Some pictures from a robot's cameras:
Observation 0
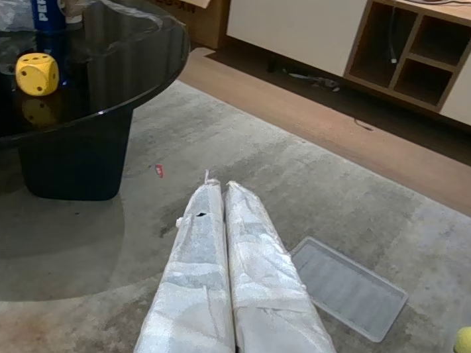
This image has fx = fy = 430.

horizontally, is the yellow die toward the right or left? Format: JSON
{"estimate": "left"}
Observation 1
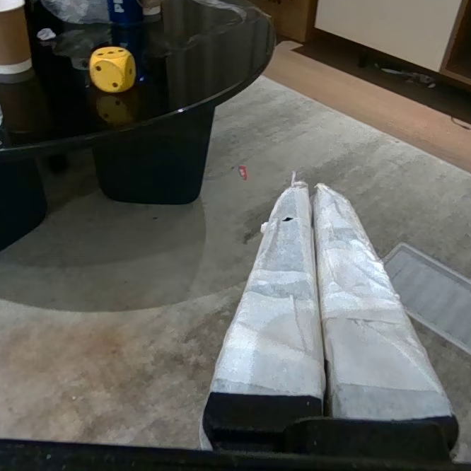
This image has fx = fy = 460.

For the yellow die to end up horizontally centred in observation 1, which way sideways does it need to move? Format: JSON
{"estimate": "right"}
